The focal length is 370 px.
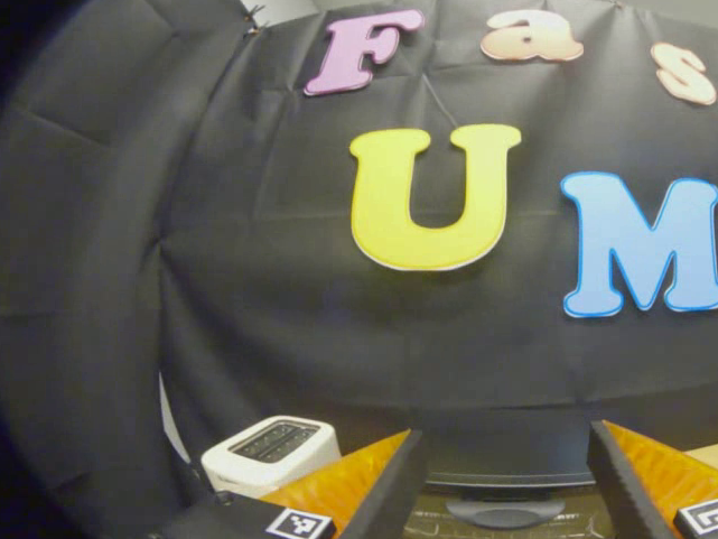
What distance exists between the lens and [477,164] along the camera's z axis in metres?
0.654

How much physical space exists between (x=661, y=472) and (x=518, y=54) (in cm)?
96.5

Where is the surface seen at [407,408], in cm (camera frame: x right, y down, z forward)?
(7.6, 30.2, 64.3)

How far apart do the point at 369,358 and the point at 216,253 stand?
0.450m

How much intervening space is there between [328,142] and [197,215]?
39.2 cm

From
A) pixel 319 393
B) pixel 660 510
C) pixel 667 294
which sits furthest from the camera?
pixel 319 393

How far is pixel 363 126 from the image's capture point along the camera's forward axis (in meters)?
0.773

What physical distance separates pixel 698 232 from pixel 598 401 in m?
0.454

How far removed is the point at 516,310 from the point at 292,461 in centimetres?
47.3

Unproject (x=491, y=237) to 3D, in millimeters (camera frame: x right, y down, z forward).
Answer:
(239, -69, 619)

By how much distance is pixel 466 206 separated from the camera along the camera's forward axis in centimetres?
64.6

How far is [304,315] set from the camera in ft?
2.397

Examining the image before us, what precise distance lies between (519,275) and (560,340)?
15.8cm

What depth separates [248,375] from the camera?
0.773 meters

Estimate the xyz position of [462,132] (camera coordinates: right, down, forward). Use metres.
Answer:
(0.195, -0.327, 0.679)

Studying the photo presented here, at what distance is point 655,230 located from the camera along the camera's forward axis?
1.685ft

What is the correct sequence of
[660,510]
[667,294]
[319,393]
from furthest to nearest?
[319,393], [667,294], [660,510]

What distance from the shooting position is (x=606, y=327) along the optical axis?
525 mm

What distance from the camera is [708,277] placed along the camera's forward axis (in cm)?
45.2

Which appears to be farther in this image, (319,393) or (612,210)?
(319,393)

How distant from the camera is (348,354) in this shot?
2.267 ft

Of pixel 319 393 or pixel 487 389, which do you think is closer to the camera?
pixel 487 389

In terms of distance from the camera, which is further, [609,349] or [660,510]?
[609,349]
